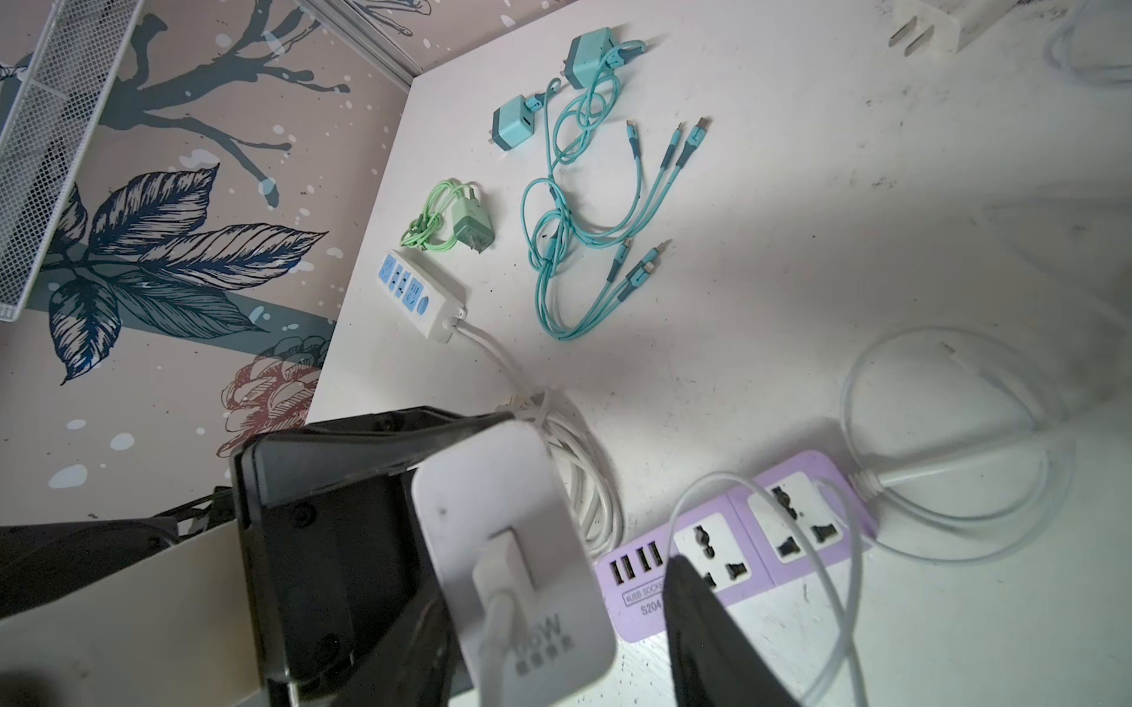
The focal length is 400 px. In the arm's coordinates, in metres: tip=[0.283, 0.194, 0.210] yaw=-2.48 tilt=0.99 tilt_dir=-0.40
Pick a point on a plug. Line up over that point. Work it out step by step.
Plug: at (509, 520)
Where the gripper would land: (559, 574)
Error right in the picture: about 0.003 m
Error up in the picture: about 0.012 m
Picture right, in the arm's axes = (cos(yaw), sin(yaw)) = (cos(-2.48), sin(-2.48)) = (-0.789, -0.614)
Picture up, in the arm's axes = (-sin(yaw), cos(yaw)) = (0.614, -0.789)
Move = error right * picture right + error up * picture up = 0.003 * (-0.789, -0.614) + 0.012 * (0.614, -0.789) = (0.005, -0.011) m
New position = tip + move = (0.283, 0.194) + (0.005, -0.011) = (0.288, 0.183) m
Distance to move = sqrt(0.005^2 + (-0.011)^2) = 0.012 m
Already lined up (within 0.02 m)? 0.012 < 0.02, so yes
